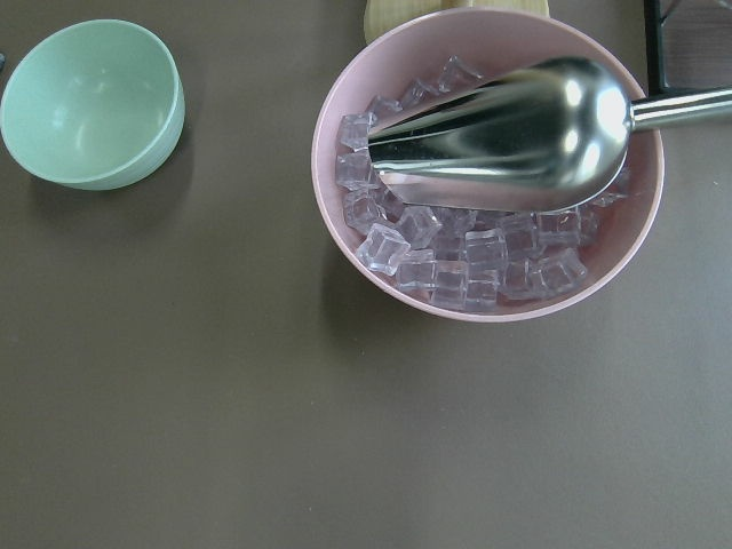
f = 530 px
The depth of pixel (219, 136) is 42.7 centimeters.
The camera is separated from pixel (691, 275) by 37.0 centimeters.
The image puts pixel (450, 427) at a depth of 35.7 centimeters.
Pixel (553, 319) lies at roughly 37.0 centimeters from the camera.
